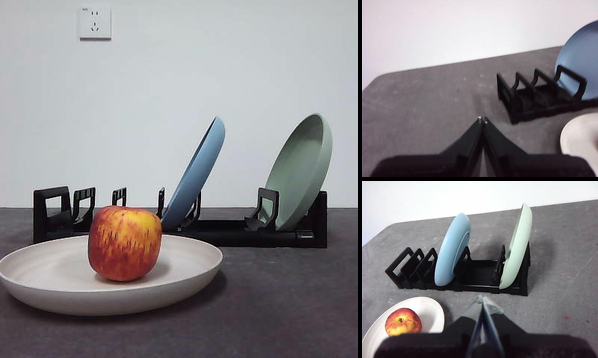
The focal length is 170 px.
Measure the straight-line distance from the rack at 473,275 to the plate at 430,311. Estimated: 155 millimeters.
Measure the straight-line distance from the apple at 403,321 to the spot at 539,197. Estimated: 673 millimeters.
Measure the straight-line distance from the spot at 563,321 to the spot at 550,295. Estimated: 68 millimeters.
